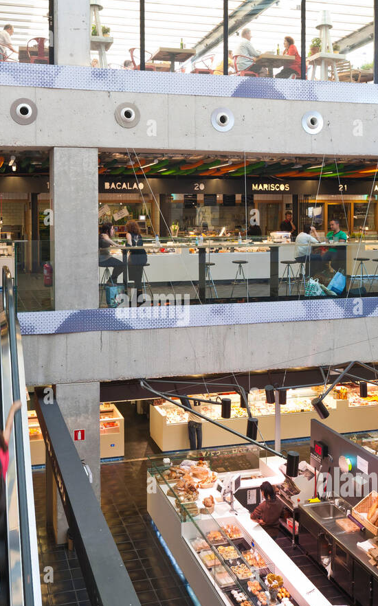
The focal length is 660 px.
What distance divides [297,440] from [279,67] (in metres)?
8.73

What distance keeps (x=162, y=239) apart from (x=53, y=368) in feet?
10.6

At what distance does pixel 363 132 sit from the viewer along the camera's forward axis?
12455 mm

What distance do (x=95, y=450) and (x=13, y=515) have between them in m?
6.11

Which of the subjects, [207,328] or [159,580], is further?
[207,328]

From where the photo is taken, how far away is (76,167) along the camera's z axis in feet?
35.1

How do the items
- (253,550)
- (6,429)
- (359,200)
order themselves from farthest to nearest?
(359,200)
(253,550)
(6,429)

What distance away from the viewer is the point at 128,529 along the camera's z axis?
37.9 ft

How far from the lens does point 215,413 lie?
606 inches

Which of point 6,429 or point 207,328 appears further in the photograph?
point 207,328

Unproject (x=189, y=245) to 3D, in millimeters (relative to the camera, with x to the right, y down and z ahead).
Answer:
(0, -1011, 11842)

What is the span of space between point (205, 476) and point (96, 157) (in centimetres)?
567

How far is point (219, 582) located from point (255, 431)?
237cm

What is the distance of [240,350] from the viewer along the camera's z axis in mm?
11938

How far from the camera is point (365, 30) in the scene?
12943 mm

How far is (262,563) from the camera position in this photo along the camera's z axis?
8886 mm

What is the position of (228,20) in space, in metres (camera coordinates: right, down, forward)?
(0.68, -4.98, 12.04)

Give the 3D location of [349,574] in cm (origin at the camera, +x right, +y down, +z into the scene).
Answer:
(228, 385, 934)

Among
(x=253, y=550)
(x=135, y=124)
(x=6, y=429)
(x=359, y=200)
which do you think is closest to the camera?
(x=6, y=429)

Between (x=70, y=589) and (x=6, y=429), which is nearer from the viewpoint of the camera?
(x=6, y=429)

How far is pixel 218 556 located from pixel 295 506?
2577mm

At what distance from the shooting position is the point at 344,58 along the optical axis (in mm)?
12657

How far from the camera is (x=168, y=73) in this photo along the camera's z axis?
442 inches
